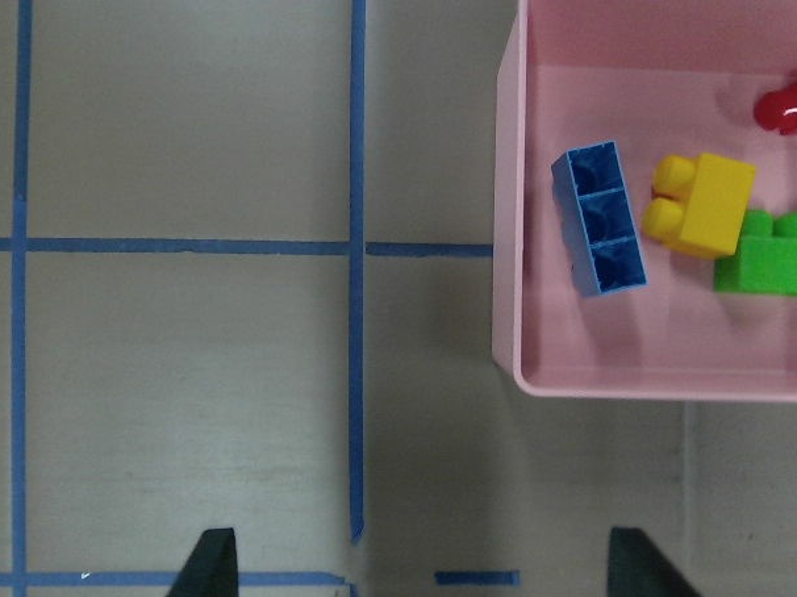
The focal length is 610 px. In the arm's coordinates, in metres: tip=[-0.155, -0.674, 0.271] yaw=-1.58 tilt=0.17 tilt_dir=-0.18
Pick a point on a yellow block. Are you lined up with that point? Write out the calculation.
Yellow block: pixel (696, 211)
Spot straight below the gripper: (389, 418)
Offset right in the picture ≈ 0.205 m
Offset up in the picture ≈ 0.138 m
Picture right, in the arm's axes = (cos(yaw), sin(yaw)) = (cos(-1.58), sin(-1.58)) = (-0.009, -1.000)
Picture up, in the arm's axes = (-sin(yaw), cos(yaw)) = (1.000, -0.009)
Move = offset right × picture right + offset up × picture up = 0.205 × (-0.009, -1.000) + 0.138 × (1.000, -0.009) = (0.136, -0.206) m
Target = tip + move = (-0.155, -0.674) + (0.136, -0.206) = (-0.019, -0.880) m
Length of the move = √(0.136² + (-0.206)²) = 0.247 m
Lined up (within 0.02 m)? 0.247 ≥ 0.02, so no
